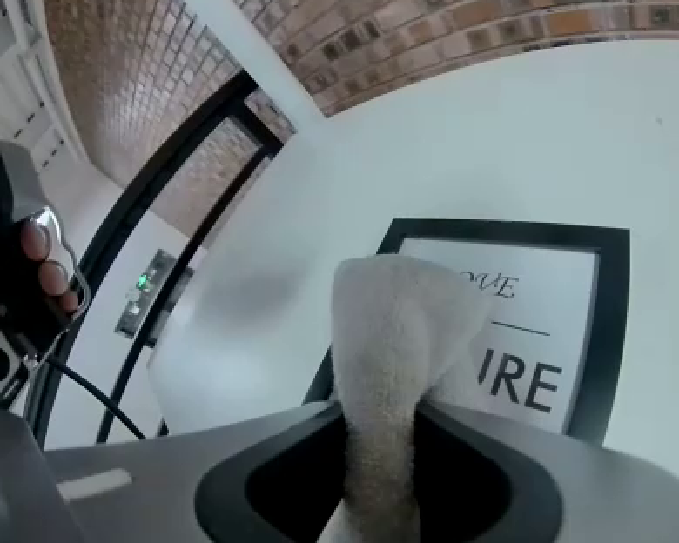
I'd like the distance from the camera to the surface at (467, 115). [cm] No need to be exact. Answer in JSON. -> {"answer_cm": 23}
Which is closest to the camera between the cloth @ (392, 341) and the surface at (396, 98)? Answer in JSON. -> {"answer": "cloth @ (392, 341)"}
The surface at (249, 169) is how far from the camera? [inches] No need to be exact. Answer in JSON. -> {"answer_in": 34}
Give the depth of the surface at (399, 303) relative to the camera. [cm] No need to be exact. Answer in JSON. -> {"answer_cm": 10}
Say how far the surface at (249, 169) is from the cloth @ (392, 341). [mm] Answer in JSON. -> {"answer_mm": 909}
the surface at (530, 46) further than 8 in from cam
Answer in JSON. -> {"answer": true}
